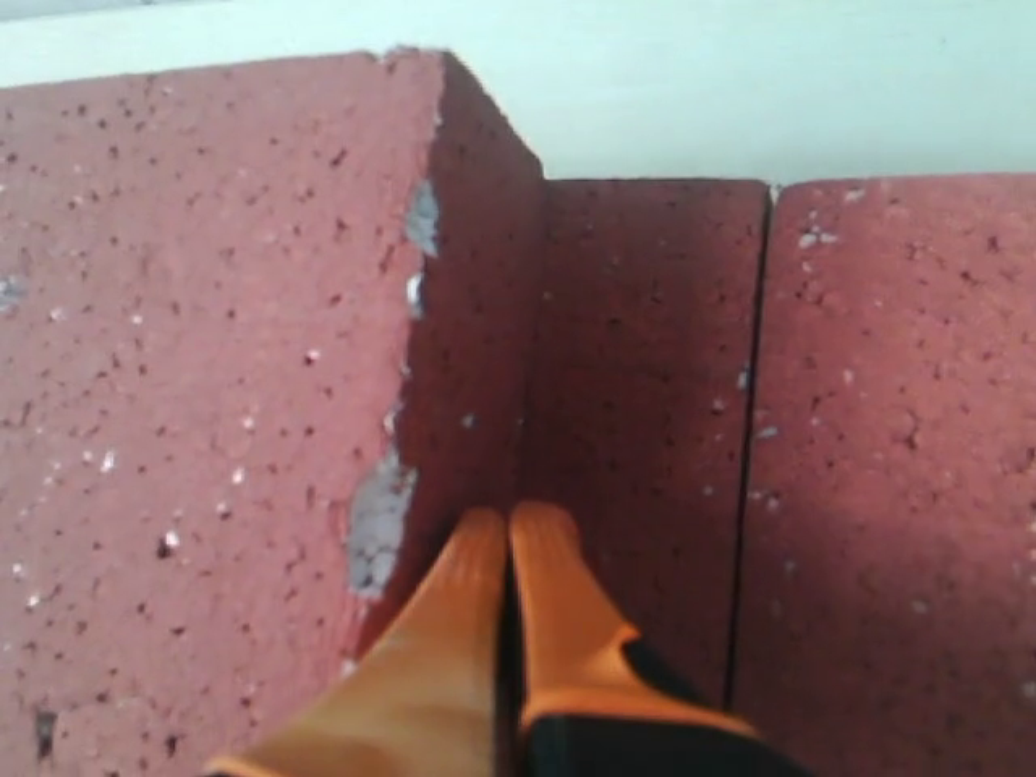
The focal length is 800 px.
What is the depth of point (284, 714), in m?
0.10
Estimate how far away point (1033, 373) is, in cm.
12.1
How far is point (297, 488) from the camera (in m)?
0.11
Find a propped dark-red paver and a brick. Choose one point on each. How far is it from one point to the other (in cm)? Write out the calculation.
Propped dark-red paver: pixel (635, 421), depth ≈ 14.1 cm
Brick: pixel (886, 662), depth ≈ 12.2 cm
Difference across the image ≈ 4.9 cm
Depth difference = 14.1 - 12.2 = 1.9 cm
Total distance = √(difference across the image² + depth difference²) = √(4.9² + 1.9²) = 5.3 cm
